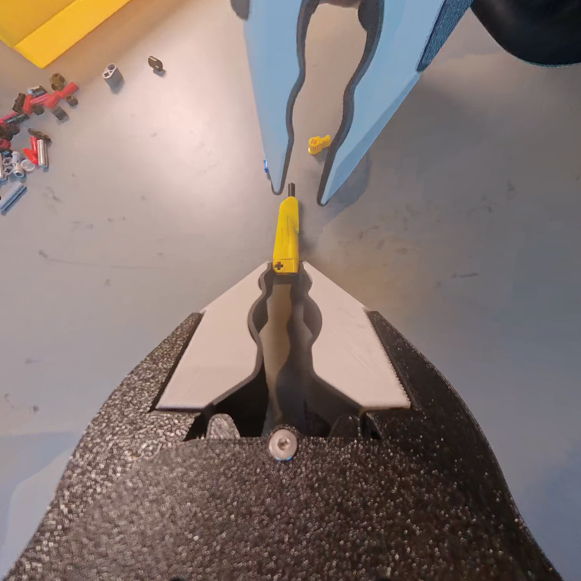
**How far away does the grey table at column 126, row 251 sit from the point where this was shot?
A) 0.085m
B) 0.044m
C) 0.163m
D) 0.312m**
C

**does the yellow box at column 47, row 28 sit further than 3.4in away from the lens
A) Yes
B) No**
A

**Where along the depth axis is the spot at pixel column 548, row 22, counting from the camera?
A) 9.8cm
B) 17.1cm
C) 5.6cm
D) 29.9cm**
B

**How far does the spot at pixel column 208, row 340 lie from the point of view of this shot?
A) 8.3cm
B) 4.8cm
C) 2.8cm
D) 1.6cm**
A

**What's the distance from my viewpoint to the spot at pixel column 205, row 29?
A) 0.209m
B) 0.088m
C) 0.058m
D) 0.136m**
A

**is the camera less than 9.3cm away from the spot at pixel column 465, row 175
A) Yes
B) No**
B

